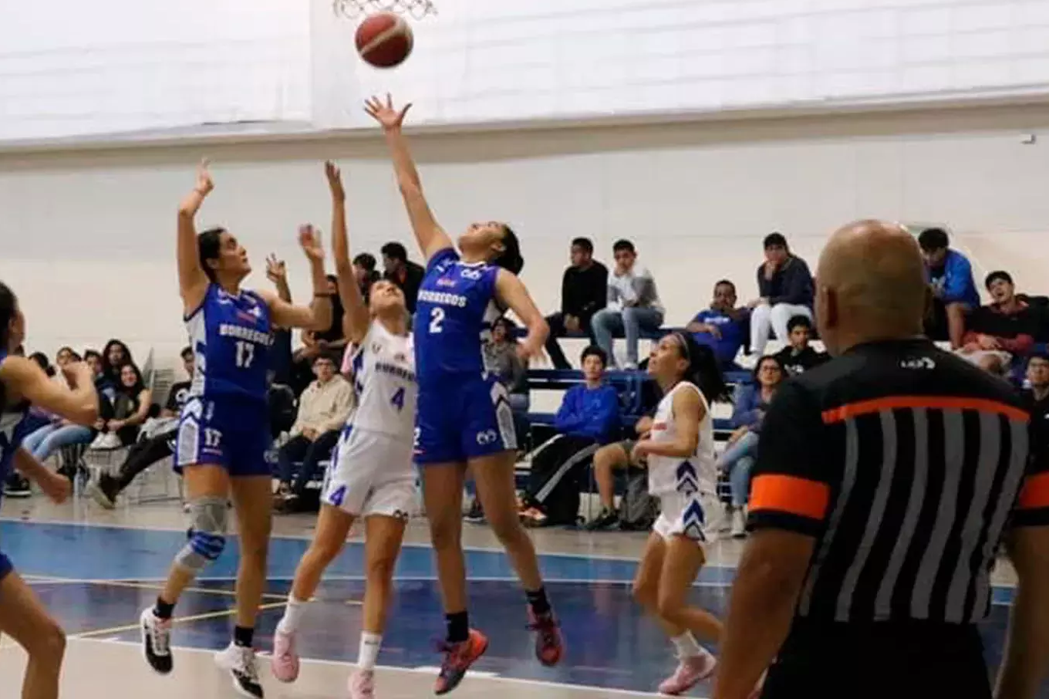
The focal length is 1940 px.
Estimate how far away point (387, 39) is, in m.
9.539
